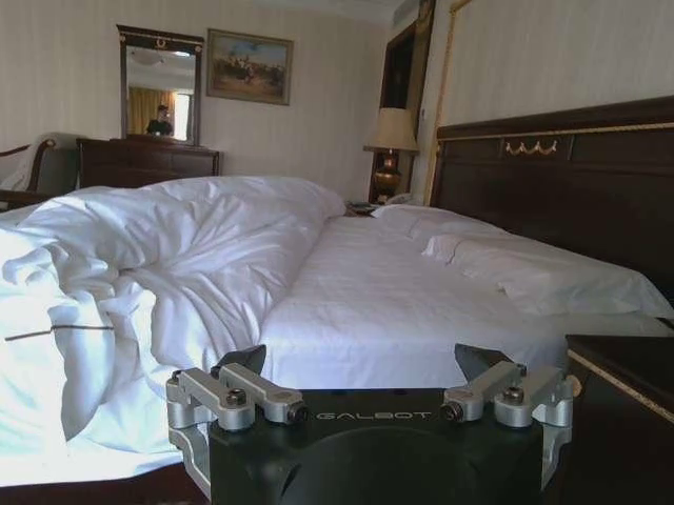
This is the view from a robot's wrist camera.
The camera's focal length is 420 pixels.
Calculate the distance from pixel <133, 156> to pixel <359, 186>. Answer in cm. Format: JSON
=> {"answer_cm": 218}
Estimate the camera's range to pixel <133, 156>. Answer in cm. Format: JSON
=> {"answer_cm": 352}
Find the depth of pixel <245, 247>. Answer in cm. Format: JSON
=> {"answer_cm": 103}
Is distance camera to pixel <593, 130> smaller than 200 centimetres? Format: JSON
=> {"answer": true}
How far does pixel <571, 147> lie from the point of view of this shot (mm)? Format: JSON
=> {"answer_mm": 1581}
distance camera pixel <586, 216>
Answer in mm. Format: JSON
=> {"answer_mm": 1505}
